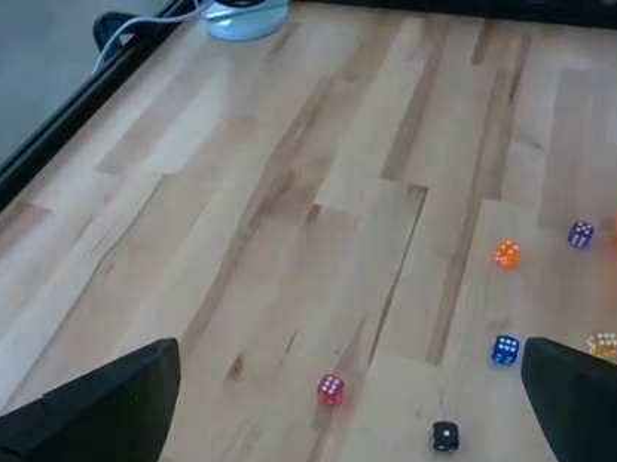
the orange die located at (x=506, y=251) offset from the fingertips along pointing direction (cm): 23
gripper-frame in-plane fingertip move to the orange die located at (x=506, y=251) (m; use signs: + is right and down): (0.13, 0.05)
